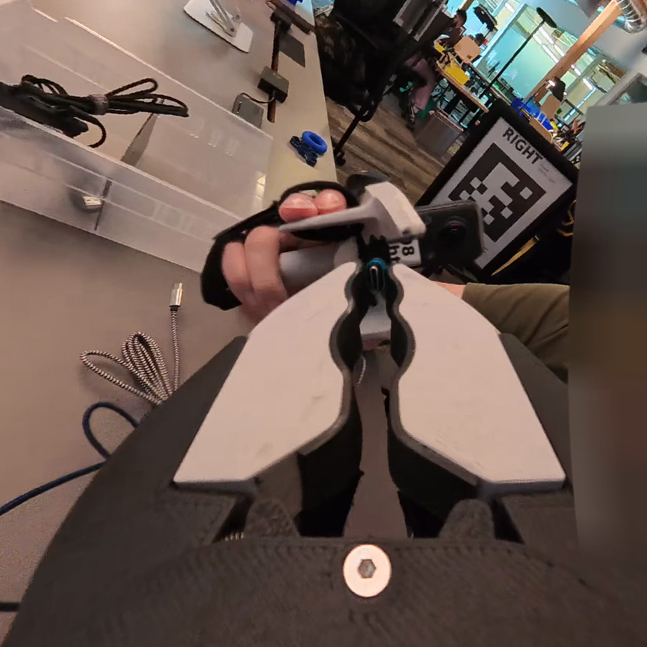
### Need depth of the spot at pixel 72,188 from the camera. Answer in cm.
Close to 38.5cm.

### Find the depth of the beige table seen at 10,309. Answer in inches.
Close to 13.8in.

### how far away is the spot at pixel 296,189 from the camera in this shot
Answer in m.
Its depth is about 0.244m.

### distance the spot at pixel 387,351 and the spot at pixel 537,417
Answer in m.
Approximately 0.583m.

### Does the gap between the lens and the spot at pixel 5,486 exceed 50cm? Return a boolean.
false

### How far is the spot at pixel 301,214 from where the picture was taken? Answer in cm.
Close to 20.8cm.

